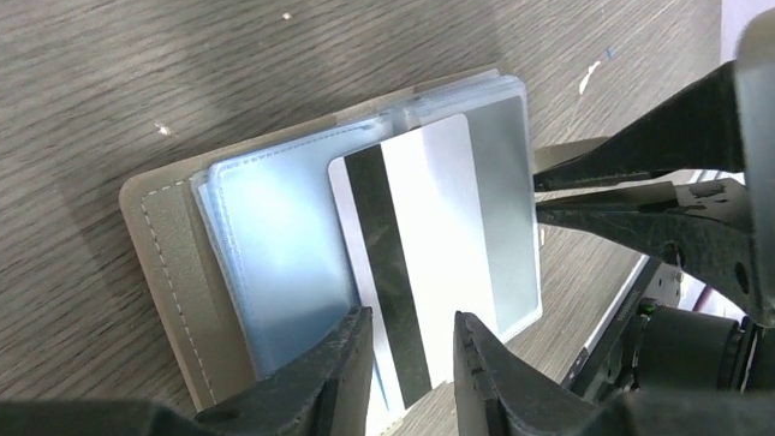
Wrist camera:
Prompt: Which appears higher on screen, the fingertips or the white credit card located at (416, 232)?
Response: the white credit card located at (416, 232)

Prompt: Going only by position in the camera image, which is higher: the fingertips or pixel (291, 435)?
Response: the fingertips

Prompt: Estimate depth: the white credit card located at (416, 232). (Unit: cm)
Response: approx. 15.6 cm

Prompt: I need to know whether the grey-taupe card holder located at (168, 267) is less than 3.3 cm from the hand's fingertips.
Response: no

